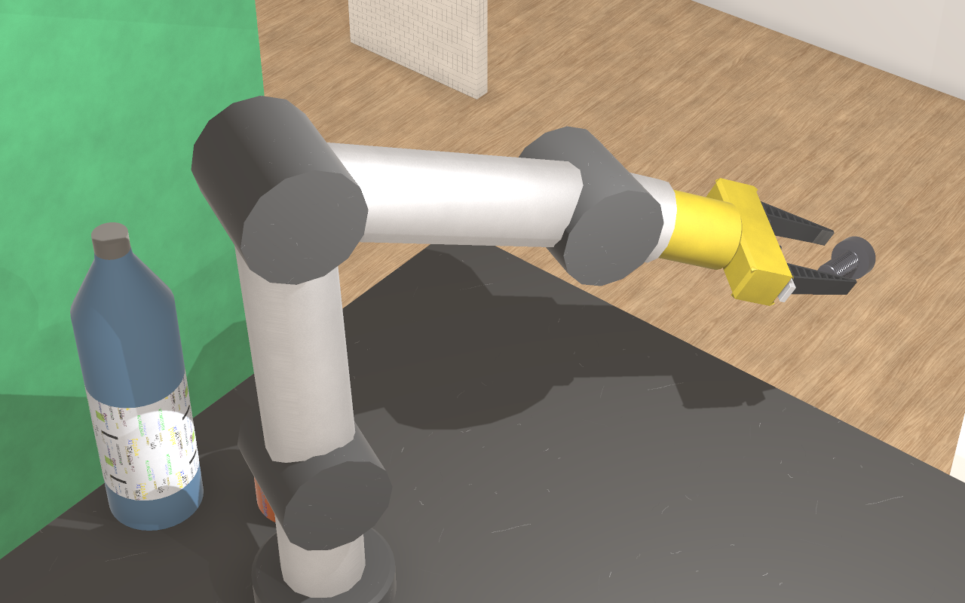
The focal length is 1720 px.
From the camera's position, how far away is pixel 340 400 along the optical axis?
134.9cm

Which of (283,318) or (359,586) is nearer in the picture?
(283,318)

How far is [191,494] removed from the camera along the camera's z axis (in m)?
1.586

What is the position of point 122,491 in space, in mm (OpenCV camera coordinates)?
(-325, 172, 1557)

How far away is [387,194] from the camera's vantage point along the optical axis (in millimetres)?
1263

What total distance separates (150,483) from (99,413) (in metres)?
0.087

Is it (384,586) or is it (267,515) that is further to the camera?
(267,515)

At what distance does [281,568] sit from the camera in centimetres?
149.5

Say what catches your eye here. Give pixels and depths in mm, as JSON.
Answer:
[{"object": "bolt", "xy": [850, 258], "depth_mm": 1579}]

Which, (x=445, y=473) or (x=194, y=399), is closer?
(x=445, y=473)

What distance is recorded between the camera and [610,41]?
3.669m

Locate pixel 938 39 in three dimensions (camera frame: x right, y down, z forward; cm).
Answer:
(91.5, -52.5, 345.6)

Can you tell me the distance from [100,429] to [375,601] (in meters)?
0.286

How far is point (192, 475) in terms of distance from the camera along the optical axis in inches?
62.06

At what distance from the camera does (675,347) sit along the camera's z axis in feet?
5.829

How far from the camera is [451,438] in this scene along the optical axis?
167.5 cm

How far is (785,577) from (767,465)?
14.0 centimetres

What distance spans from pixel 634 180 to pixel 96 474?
0.962 meters
